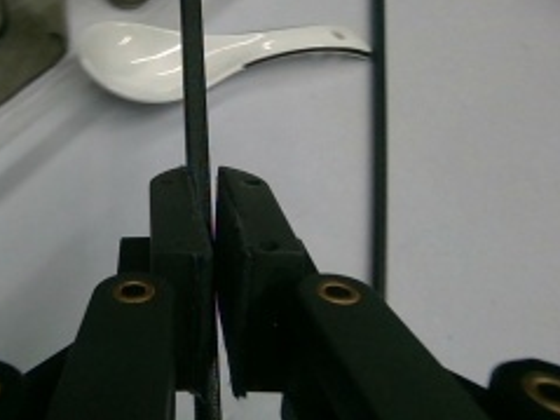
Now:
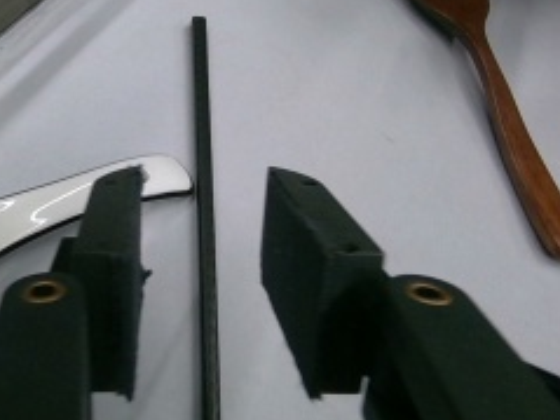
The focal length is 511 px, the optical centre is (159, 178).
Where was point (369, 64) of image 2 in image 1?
out of view
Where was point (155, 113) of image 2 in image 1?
[344, 4]
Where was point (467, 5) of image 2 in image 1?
out of view
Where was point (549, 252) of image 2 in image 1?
out of view
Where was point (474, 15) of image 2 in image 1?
out of view
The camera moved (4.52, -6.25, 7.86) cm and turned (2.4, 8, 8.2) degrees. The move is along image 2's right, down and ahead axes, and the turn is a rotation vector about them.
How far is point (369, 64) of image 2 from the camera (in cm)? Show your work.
In image 1: out of view, so can't triangulate
Estimated depth ≈ 22.3 cm
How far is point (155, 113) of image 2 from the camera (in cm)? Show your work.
In image 1: (344, 4)
Lens distortion: small
Corrected for the turn = (344, 4) rotated by (-2.4, -8, -8.2) degrees = (242, 15)
Parallax in y = 15 - 113 = -98 px
Pixels from centre = 15 - 178 = -163 px
Depth = (focal length * move down - pixels from centre * move ahead) / parallax = (511 * (-6.25) - (-163) * 7.86) / (-98) = (-3193.75 - (-1281.18)) / (-98) = -1912.57 / (-98) = 19.5 cm
